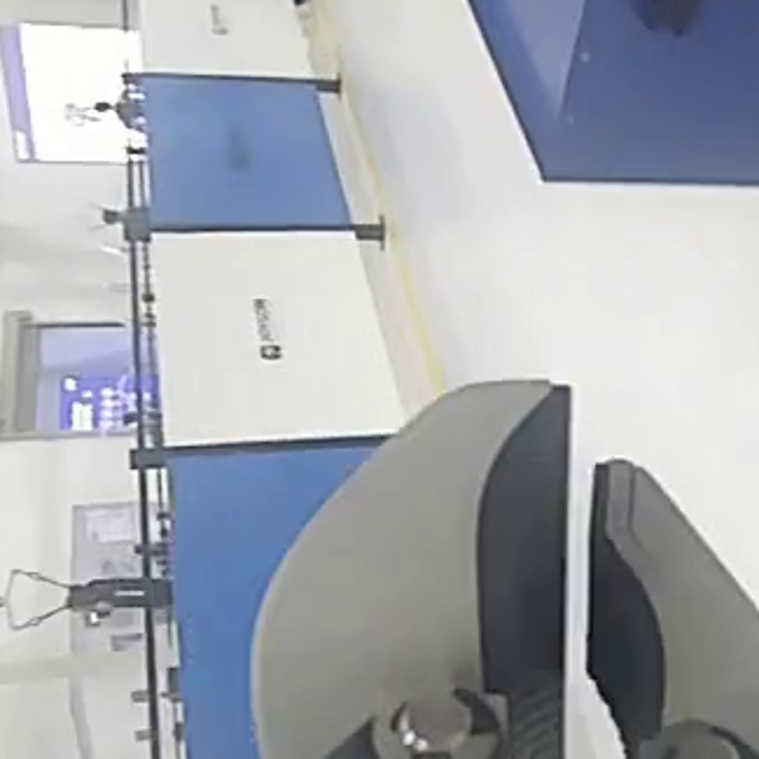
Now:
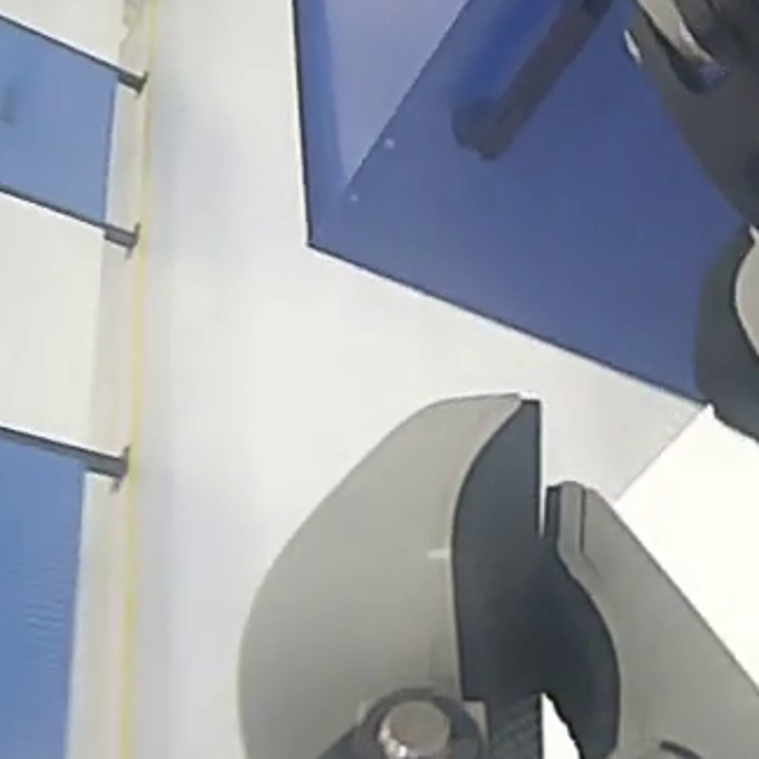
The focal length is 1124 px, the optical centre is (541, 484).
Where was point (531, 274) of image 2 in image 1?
out of view
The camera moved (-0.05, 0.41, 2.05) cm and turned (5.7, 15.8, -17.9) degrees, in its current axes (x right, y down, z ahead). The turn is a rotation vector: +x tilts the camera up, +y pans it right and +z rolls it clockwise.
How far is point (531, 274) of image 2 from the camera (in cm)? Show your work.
Same point in image 1: out of view, so can't triangulate
Depth by eye ≈ 82.2 cm
